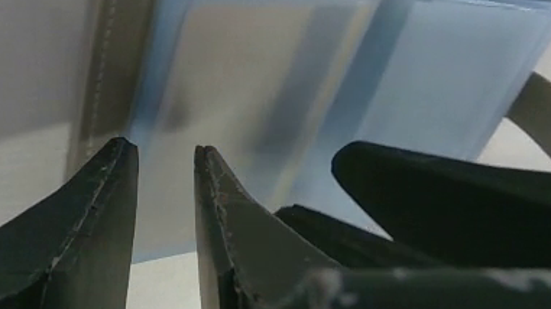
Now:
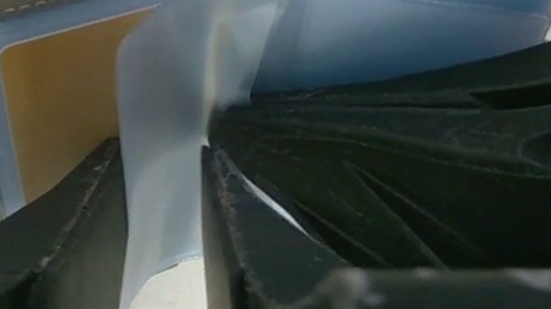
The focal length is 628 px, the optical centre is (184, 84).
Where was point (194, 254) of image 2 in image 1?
hidden
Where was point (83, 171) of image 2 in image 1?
on the gripper
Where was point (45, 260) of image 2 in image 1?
on the gripper
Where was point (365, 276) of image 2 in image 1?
on the gripper
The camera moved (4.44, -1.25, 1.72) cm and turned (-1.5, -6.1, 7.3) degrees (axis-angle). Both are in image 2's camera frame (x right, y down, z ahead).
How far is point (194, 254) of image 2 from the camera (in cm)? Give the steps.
Match in image 1: hidden, so can't triangulate
Depth by eye ≈ 19.7 cm
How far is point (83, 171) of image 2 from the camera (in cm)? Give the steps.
Match in image 1: it moves with the camera, so can't triangulate
Depth by eye ≈ 12.1 cm
